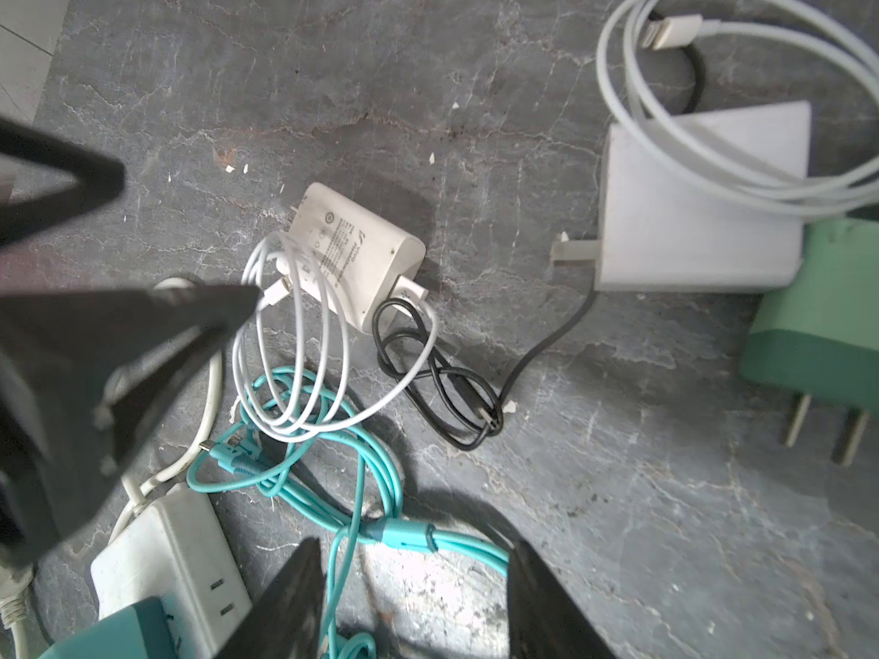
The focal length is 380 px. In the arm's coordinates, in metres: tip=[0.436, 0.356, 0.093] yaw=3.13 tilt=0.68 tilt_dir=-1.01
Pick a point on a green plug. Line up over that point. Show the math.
Green plug: at (858, 328)
Going straight down, the gripper lands at: (484, 477)
Gap right in the picture ~ 0.107 m
Gap up in the picture ~ 0.053 m
Picture right, in the arm's axes = (cos(yaw), sin(yaw)) = (cos(3.13), sin(3.13)) = (-1.000, 0.012)
Picture up, in the arm's axes = (-sin(yaw), cos(yaw)) = (-0.012, -1.000)
Move = gap right * picture right + gap up * picture up = 0.107 * (-1.000, 0.012) + 0.053 * (-0.012, -1.000) = (-0.108, -0.052) m
Goal = tip + move = (0.436, 0.356) + (-0.108, -0.052) = (0.328, 0.304) m
Distance to move = sqrt((-0.108)**2 + (-0.052)**2) = 0.120 m
Lined up before moving (within 0.02 m)? 0.120 >= 0.02, so no
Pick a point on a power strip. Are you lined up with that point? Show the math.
Power strip: at (172, 563)
Going straight down, the gripper lands at: (484, 477)
Gap right in the picture ~ -0.161 m
Gap up in the picture ~ -0.050 m
Picture right, in the arm's axes = (cos(yaw), sin(yaw)) = (cos(3.13), sin(3.13)) = (-1.000, 0.012)
Picture up, in the arm's axes = (-sin(yaw), cos(yaw)) = (-0.012, -1.000)
Move = gap right * picture right + gap up * picture up = -0.161 * (-1.000, 0.012) + (-0.050) * (-0.012, -1.000) = (0.162, 0.048) m
Goal = tip + move = (0.436, 0.356) + (0.162, 0.048) = (0.598, 0.404) m
Distance to move = sqrt(0.162**2 + 0.048**2) = 0.169 m
Lined up (within 0.02 m)? 0.169 >= 0.02, so no
